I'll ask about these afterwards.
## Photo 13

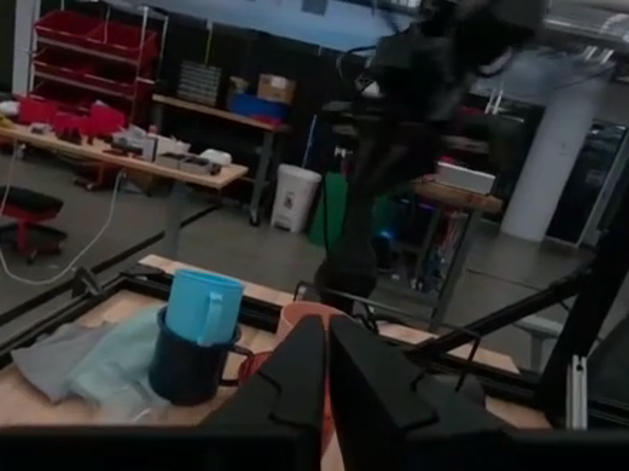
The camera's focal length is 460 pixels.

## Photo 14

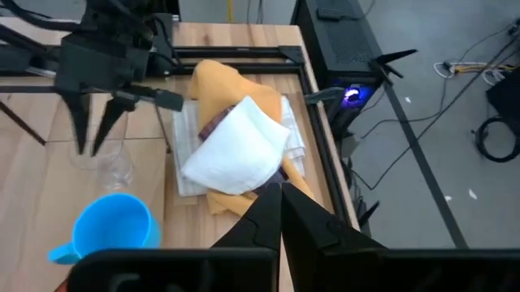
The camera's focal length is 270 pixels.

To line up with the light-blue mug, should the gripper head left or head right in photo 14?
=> left
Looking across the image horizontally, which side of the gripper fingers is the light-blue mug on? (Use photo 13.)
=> left
